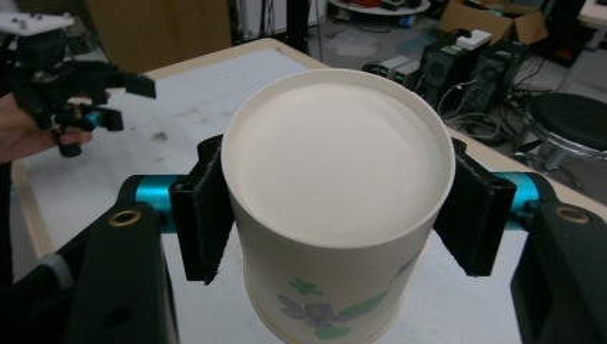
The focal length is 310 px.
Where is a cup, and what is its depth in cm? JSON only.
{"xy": [337, 201], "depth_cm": 7.7}
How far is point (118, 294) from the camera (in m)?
0.049
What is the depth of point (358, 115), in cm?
9.2
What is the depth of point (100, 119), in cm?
31.0
